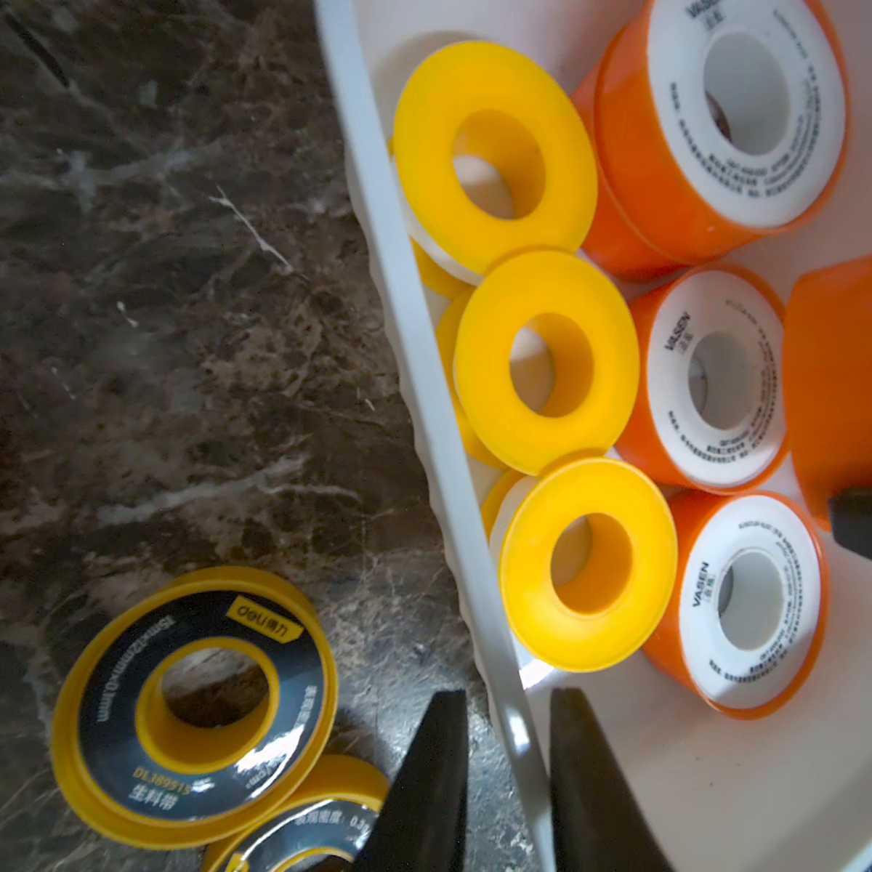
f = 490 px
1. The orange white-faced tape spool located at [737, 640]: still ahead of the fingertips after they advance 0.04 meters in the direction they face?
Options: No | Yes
Yes
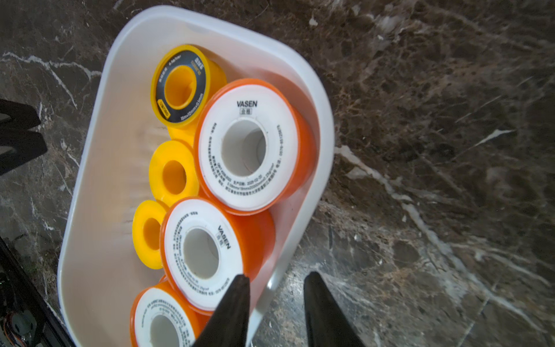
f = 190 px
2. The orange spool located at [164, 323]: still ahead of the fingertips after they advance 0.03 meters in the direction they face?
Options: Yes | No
No
